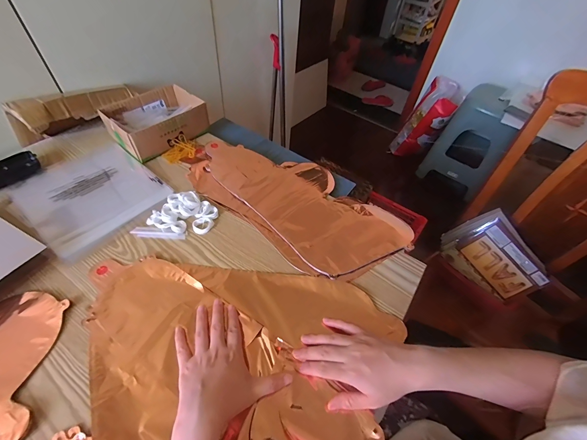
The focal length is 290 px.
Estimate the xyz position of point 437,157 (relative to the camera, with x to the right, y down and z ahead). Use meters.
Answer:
(0.955, -0.416, 1.904)

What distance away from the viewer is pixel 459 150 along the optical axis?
5.899ft

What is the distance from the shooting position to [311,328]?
1.360ft

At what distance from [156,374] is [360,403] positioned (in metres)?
0.254

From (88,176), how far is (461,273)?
37.92 inches

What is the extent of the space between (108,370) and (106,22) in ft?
2.508

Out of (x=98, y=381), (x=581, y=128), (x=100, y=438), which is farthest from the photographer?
(x=581, y=128)

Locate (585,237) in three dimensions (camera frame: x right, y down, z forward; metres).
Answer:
(0.788, 0.047, 0.777)

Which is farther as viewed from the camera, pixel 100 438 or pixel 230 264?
pixel 230 264

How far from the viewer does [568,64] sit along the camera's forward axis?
6.066 feet

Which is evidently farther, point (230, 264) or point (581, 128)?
point (581, 128)

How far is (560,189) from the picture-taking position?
29.62 inches

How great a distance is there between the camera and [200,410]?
0.296 m

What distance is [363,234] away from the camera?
524mm

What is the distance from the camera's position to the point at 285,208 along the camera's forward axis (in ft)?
1.781

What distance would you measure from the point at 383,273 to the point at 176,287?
33.1cm

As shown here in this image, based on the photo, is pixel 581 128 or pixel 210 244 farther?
pixel 581 128

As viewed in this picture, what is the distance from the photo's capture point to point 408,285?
0.469m

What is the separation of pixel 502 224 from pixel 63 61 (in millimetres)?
1129

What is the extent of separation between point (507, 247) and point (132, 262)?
876 millimetres

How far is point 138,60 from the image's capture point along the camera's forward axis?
2.569ft

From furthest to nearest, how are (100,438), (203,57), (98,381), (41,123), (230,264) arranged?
1. (203,57)
2. (41,123)
3. (230,264)
4. (98,381)
5. (100,438)

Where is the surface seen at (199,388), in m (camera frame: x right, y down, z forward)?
(-0.104, 0.187, 0.317)
